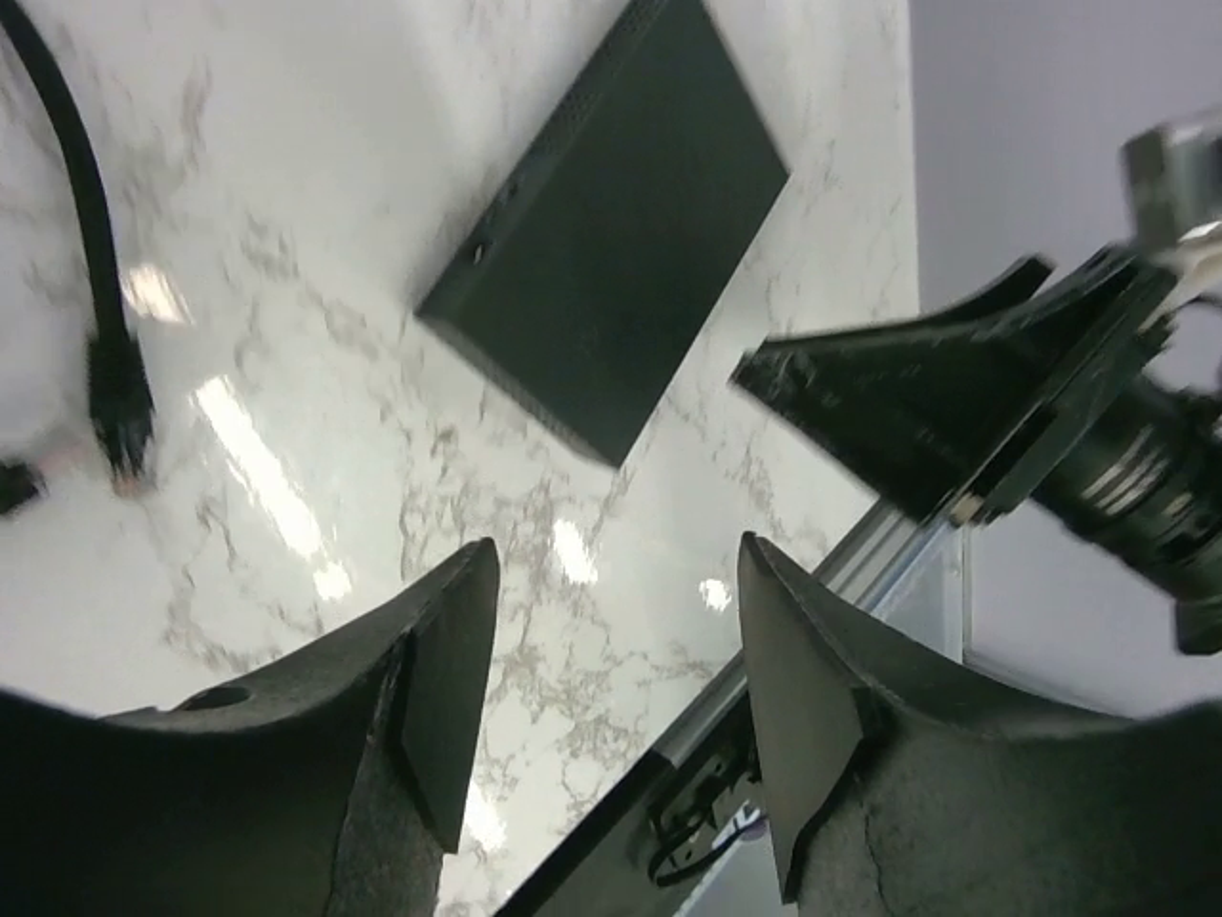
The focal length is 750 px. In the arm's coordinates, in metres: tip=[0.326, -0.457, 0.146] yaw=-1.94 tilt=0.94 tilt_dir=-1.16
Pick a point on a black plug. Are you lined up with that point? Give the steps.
Black plug: pixel (121, 400)
Where the gripper would land if lowered straight down: (331, 438)
Gap right in the picture: about -0.058 m
Gap up in the picture: about 0.024 m
Picture right, in the arm's axes = (cos(yaw), sin(yaw)) = (cos(-1.94), sin(-1.94)) = (-0.361, -0.933)
Picture up, in the arm's axes = (-sin(yaw), cos(yaw)) = (0.933, -0.361)
Move = gap right * picture right + gap up * picture up = -0.058 * (-0.361, -0.933) + 0.024 * (0.933, -0.361) = (0.043, 0.045) m
New position = tip + move = (0.326, -0.457) + (0.043, 0.045) = (0.369, -0.412) m
Length of the move = sqrt(0.043^2 + 0.045^2) = 0.062 m
Lined up (within 0.02 m)? 0.062 >= 0.02, so no
